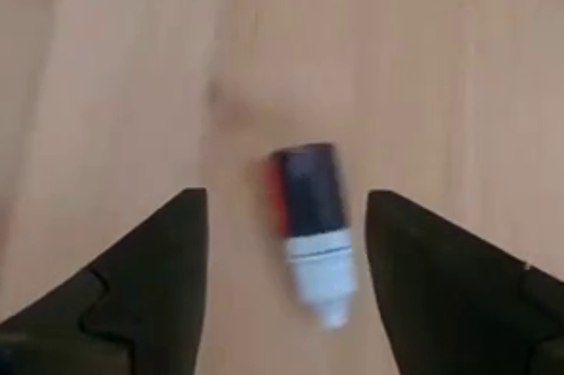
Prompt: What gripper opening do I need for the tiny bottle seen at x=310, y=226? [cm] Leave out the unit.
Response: 1.8

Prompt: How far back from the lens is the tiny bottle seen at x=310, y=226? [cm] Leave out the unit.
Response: 16.6

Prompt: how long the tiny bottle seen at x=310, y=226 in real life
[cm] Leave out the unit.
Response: 5.1

